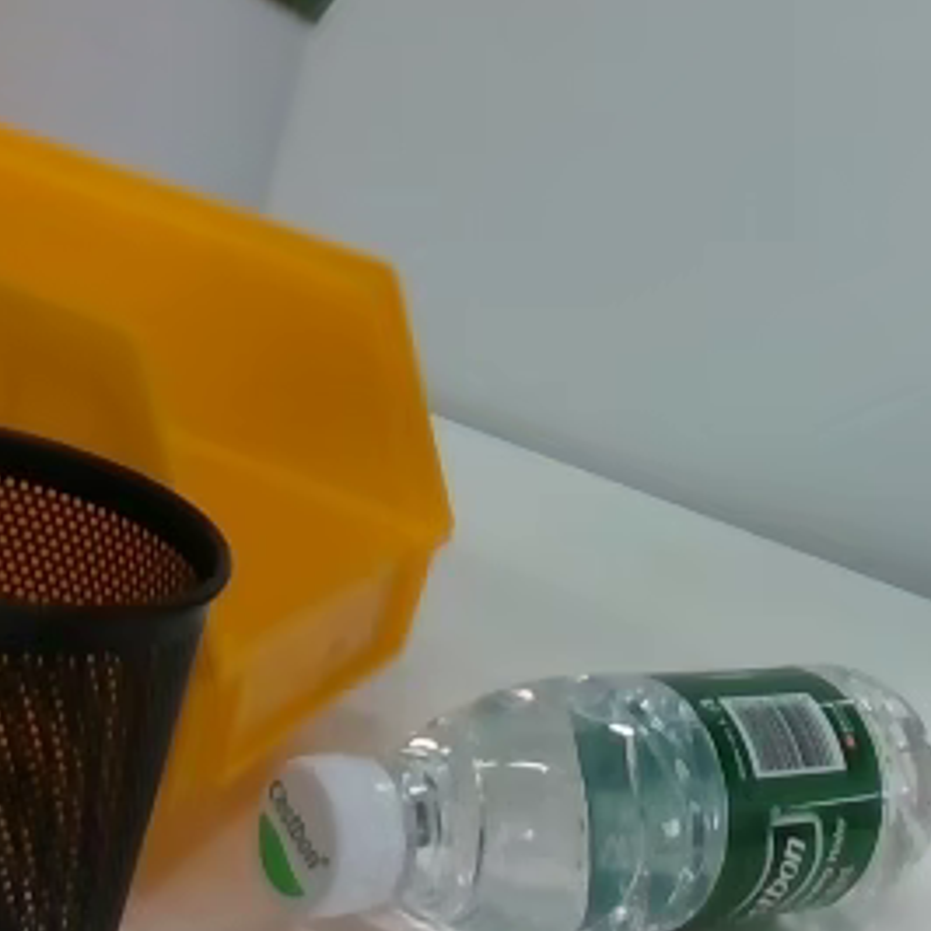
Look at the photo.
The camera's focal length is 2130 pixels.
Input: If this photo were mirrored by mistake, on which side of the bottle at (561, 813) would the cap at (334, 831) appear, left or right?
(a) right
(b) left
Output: a
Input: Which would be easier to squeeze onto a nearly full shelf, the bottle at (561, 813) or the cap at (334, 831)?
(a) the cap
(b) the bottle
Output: a
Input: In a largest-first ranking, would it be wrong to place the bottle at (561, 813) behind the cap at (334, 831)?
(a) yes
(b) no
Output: a
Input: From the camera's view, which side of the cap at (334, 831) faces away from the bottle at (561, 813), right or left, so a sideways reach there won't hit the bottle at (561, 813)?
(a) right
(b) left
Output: b
